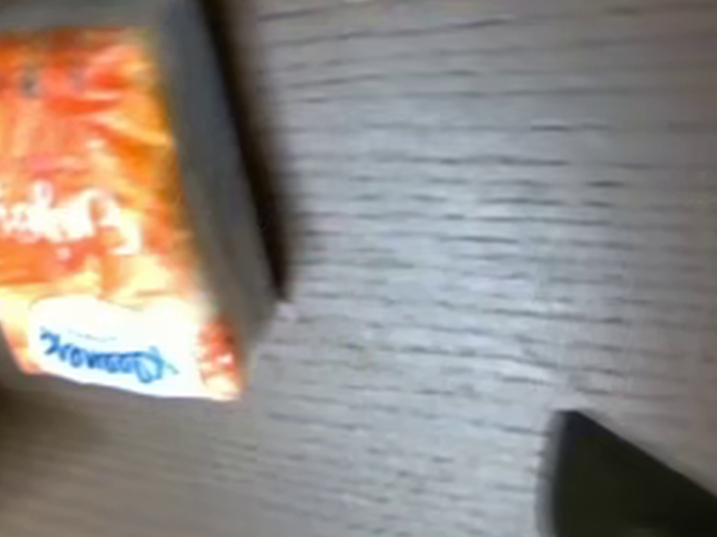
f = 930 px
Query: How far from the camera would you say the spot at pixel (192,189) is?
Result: The distance between the camera and the spot at pixel (192,189) comes out to 15.1 cm.
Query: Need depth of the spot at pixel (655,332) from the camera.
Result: In camera coordinates, the spot at pixel (655,332) has a depth of 17.4 cm.
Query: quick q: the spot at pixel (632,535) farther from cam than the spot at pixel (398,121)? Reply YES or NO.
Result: NO
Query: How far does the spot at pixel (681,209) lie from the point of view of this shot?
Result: The picture puts the spot at pixel (681,209) at a depth of 16.1 cm.
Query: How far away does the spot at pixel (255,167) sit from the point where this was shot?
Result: The camera sees the spot at pixel (255,167) at a depth of 17.4 cm.
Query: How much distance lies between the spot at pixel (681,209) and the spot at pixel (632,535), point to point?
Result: The direct distance between the spot at pixel (681,209) and the spot at pixel (632,535) works out to 8.5 cm.
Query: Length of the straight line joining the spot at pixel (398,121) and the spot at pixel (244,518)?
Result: As the crow flies, the spot at pixel (398,121) to the spot at pixel (244,518) is 11.4 cm.
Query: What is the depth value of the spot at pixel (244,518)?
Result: From the viewpoint of this photo, the spot at pixel (244,518) is 22.9 cm away.
